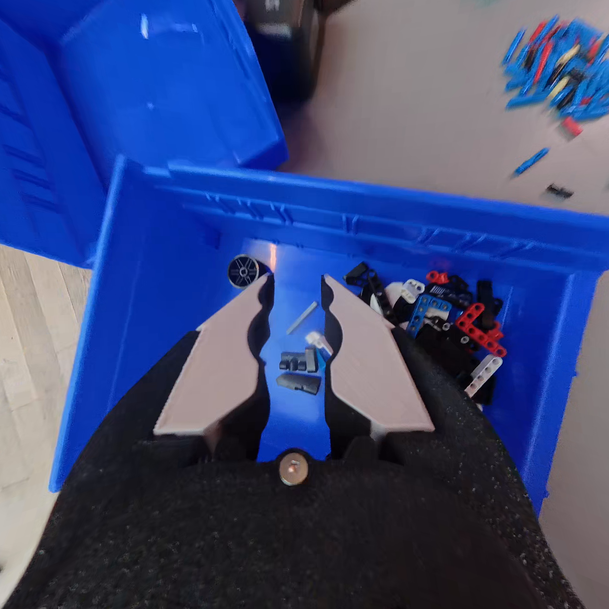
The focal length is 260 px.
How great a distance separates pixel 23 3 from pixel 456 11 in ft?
1.37

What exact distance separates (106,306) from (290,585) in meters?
0.18

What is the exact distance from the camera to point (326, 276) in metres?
0.13

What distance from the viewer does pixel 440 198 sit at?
0.12 m

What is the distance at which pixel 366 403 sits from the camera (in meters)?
0.07

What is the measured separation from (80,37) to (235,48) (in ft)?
0.83

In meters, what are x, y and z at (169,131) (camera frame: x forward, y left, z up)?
(0.263, 0.139, 0.178)

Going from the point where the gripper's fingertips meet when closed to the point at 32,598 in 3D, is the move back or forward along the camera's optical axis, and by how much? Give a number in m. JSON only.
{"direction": "back", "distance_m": 0.113}

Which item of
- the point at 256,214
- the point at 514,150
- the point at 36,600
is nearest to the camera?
the point at 36,600

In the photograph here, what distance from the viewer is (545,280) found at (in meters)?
0.17

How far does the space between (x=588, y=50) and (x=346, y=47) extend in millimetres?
185

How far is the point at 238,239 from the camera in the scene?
0.815 ft

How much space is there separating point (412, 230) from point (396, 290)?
0.07 metres

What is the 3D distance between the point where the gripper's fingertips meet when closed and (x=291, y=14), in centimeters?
19.1

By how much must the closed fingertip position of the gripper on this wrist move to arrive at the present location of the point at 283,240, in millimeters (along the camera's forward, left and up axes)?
(78, 19, 43)

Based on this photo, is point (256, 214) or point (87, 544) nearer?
point (87, 544)

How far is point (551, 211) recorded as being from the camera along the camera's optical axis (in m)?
0.11

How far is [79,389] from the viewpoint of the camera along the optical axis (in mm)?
162

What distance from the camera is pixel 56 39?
0.946ft

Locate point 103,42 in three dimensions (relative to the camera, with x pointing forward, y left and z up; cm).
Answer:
(27.8, 21.8, 28.5)

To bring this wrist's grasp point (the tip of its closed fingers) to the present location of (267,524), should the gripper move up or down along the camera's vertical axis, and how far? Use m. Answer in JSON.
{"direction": "down", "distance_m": 0.052}

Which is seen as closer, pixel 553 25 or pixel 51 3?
pixel 553 25

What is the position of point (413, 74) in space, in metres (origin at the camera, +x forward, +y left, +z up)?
(0.220, -0.094, 0.199)

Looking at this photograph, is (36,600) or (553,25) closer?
(36,600)

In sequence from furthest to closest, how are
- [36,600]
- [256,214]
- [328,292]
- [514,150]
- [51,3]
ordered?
1. [51,3]
2. [514,150]
3. [256,214]
4. [328,292]
5. [36,600]

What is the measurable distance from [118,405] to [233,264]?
173 millimetres

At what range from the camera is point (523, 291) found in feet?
0.63
